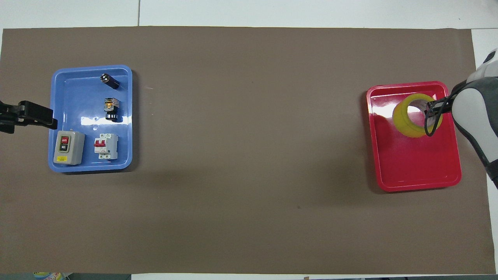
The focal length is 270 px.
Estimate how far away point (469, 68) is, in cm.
88.0
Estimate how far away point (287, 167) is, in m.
0.850
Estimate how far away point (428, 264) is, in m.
0.814
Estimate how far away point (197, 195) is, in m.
0.842
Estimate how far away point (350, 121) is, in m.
0.862
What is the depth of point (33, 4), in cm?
92.2
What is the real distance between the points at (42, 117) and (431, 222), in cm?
104.5
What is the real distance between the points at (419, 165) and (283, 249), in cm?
50.4
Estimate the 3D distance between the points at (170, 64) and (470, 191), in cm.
104.1
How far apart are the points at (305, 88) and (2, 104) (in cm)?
74.6
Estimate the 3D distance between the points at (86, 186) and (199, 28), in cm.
62.5
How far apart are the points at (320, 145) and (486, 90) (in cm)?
45.3
